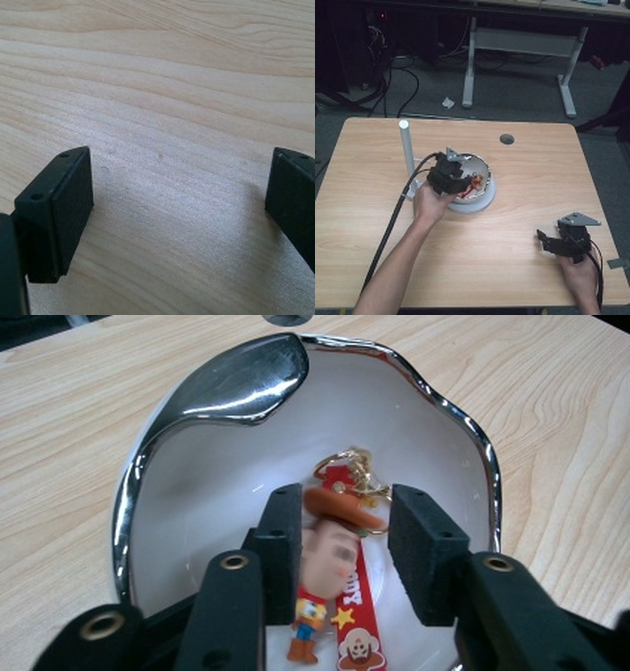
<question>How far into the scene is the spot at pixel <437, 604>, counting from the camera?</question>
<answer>7.8 centimetres.</answer>
